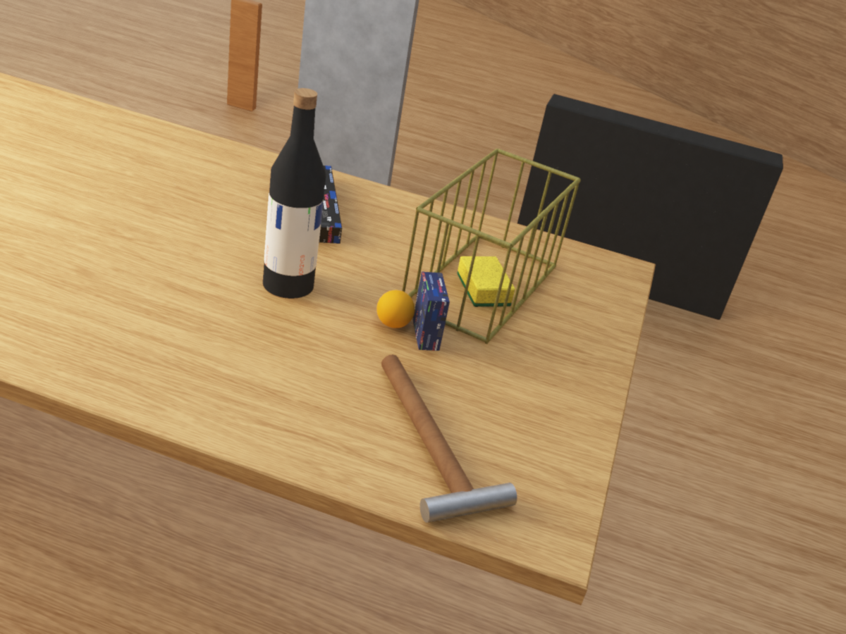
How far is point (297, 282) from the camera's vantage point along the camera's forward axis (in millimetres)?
1327

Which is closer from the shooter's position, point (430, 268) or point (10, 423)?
point (430, 268)

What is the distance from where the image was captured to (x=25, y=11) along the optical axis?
4017 millimetres

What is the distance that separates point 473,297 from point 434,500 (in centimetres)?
45.3

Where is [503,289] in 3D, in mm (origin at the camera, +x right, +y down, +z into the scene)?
(121, -42, 1393)

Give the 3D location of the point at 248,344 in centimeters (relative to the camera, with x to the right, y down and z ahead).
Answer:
(-23.5, 3.7, 123.4)

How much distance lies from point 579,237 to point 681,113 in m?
1.810

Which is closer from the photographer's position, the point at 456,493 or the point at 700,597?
the point at 456,493

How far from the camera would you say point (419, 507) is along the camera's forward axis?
104.0 cm

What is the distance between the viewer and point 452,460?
1.075 meters

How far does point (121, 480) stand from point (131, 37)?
265.8 centimetres

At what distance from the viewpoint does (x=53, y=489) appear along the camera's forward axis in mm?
1846

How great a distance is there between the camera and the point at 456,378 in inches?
49.07

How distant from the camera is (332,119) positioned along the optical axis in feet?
8.879

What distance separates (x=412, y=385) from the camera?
1180 mm

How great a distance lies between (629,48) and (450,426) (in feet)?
12.308

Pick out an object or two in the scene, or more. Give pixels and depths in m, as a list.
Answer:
- bottle [295, 206]: 1.254 m
- box [431, 311]: 1.249 m

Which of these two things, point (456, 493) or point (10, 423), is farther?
point (10, 423)
